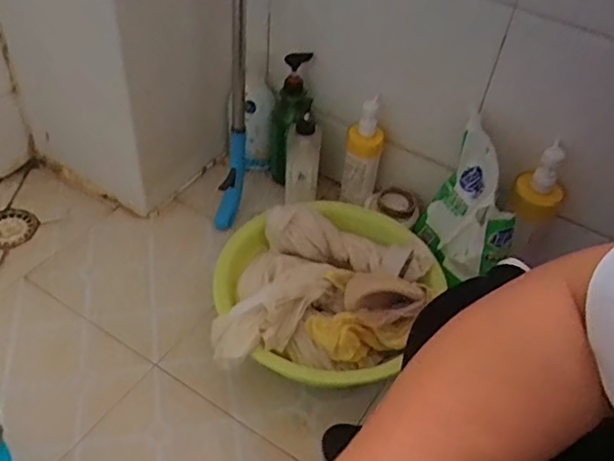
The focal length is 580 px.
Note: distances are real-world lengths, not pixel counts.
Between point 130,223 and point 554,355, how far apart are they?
0.971 m

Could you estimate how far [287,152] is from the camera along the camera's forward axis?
1169 millimetres

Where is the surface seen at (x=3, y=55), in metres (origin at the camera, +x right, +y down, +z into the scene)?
(-0.557, -0.320, 1.070)

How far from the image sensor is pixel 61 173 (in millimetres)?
1235

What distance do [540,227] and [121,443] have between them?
29.58 inches

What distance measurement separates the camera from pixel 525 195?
97.5 centimetres

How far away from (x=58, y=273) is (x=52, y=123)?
13.57 inches

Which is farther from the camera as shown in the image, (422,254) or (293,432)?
(422,254)

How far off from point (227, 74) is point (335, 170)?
1.020 ft

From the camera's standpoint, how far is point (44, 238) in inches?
42.82

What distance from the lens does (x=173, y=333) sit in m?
0.941

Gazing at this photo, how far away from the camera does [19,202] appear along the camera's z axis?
3.824 ft

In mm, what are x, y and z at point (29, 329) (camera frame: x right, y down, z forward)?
(-443, 157, 932)

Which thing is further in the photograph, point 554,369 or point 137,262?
point 137,262

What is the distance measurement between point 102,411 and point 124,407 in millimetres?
31

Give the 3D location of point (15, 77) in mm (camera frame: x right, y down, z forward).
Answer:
(-561, -294, 1124)

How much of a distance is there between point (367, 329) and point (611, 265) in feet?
1.876

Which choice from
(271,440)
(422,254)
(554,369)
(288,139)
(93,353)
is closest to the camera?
(554,369)

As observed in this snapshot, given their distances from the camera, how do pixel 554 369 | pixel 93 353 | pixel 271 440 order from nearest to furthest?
pixel 554 369, pixel 271 440, pixel 93 353

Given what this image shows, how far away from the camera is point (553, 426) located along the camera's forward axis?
289 mm

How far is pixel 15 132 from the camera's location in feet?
3.858

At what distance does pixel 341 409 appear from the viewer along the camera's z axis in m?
0.857

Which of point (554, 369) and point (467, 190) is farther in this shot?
point (467, 190)
